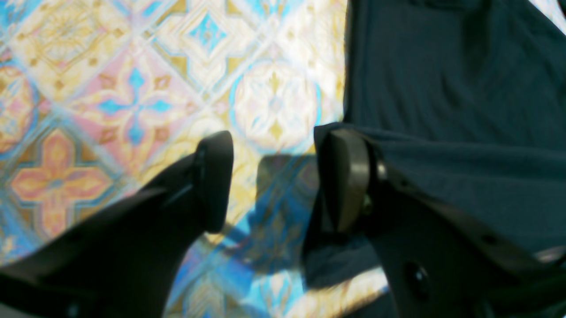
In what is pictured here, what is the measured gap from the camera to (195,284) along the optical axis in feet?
0.688

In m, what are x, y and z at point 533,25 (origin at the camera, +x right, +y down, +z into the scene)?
(0.269, -0.148, 0.255)

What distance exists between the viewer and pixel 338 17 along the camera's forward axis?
23.4 centimetres

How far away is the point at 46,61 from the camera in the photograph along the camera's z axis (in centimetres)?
20.1

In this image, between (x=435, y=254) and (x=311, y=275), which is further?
(x=311, y=275)

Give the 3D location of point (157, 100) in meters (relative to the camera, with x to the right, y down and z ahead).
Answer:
(-0.115, -0.054, 0.212)

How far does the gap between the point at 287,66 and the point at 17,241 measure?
0.274 metres

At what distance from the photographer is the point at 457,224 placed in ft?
0.192

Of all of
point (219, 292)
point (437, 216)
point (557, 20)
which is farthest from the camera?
point (557, 20)

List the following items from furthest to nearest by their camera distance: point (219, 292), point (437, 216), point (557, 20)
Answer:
point (557, 20), point (219, 292), point (437, 216)

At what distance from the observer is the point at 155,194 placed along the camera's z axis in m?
0.072

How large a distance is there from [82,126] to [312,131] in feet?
0.657

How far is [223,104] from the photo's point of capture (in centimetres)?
21.9

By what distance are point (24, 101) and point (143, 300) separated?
242 mm

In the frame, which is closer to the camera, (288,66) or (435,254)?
(435,254)

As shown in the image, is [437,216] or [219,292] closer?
[437,216]

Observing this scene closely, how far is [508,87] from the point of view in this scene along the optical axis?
0.250 m

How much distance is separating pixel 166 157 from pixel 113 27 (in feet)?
0.407

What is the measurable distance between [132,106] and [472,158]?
1.023ft

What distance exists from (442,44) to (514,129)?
0.115 metres

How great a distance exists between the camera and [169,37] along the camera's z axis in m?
0.215

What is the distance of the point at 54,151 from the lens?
0.199 meters

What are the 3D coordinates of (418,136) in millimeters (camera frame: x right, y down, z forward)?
(129, -25, 235)
